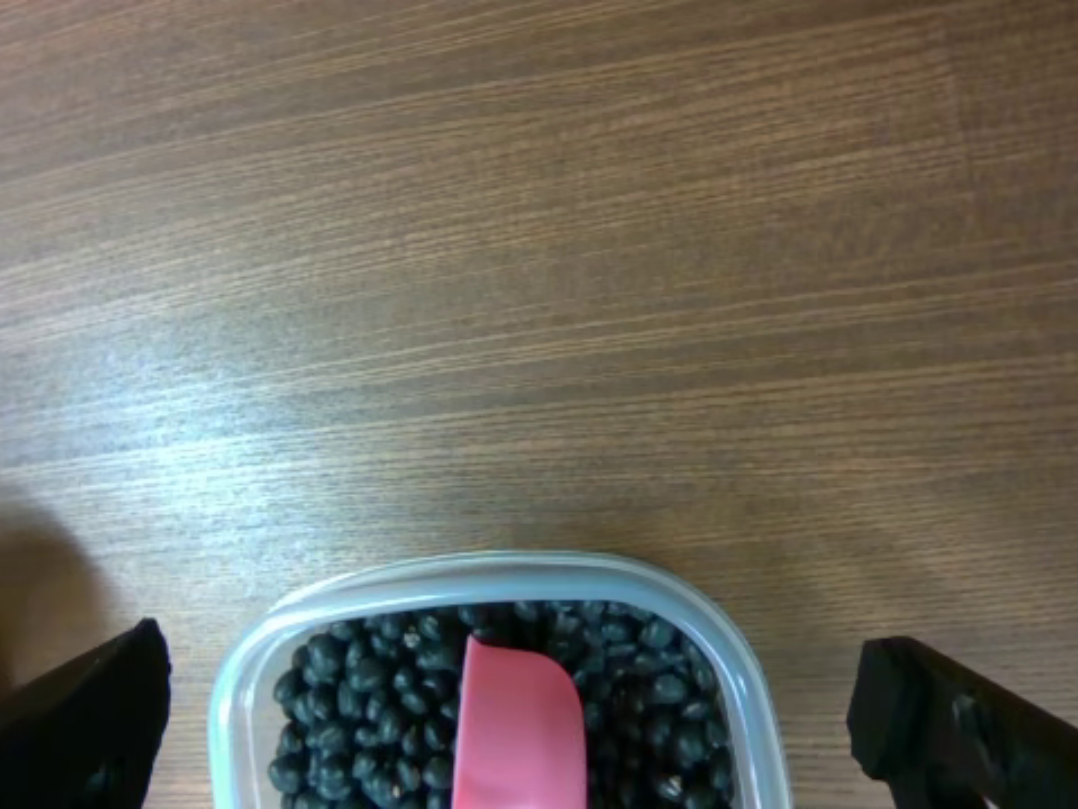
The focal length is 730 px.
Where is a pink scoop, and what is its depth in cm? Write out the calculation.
Position in the image: (522, 717)
Edge pixels: (459, 723), (582, 723)
Size in the image = 582 - 459 = 123 px
Actual size ≈ 3.4 cm
Depth = focal length * actual size / size in the image = 730 * 3.4 / 123 = 20.2 cm
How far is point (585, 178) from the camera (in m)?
0.27
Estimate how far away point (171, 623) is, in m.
0.30
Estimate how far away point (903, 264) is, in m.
0.24
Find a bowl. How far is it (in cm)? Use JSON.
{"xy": [481, 576], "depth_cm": 19.9}
